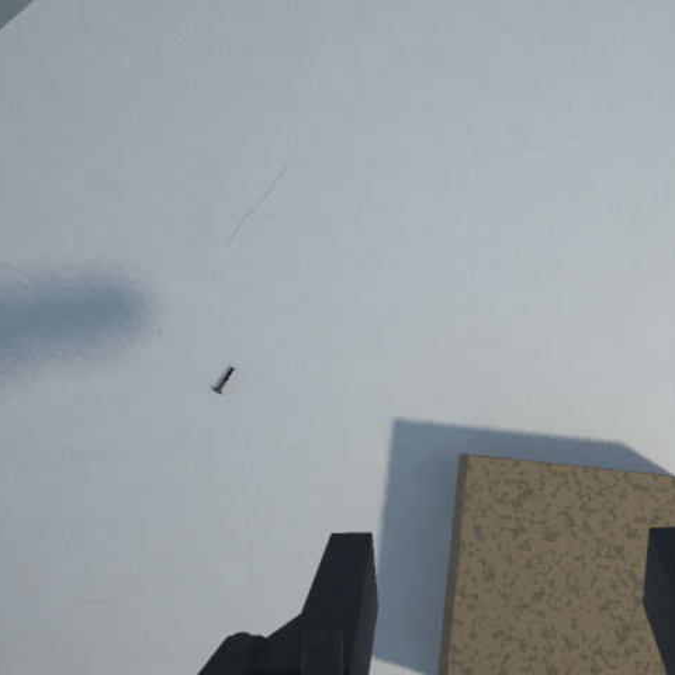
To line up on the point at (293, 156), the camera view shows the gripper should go up.
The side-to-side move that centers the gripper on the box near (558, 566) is 43 mm right.
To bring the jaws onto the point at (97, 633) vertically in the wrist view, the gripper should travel 206 mm down.
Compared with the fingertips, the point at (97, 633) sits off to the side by 220 mm left.
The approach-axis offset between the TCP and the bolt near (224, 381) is 268 mm.
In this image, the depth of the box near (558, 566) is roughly 386 mm.
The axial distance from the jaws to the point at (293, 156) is 347 mm.
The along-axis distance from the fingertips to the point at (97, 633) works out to 195 mm.
